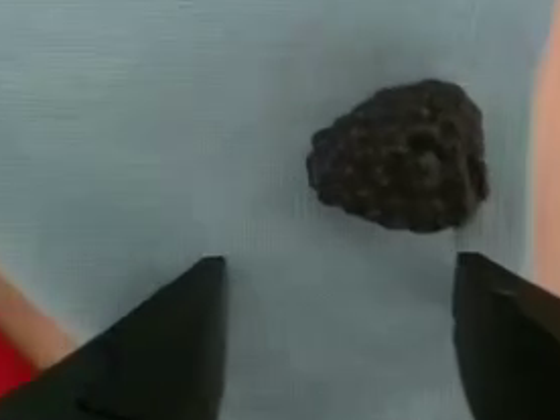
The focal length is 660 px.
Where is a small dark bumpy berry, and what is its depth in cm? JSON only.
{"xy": [406, 157], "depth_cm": 9.2}
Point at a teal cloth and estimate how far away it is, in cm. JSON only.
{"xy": [116, 39], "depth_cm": 10.3}
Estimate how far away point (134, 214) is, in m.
0.102
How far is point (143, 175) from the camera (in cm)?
10.3
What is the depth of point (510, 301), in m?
0.084
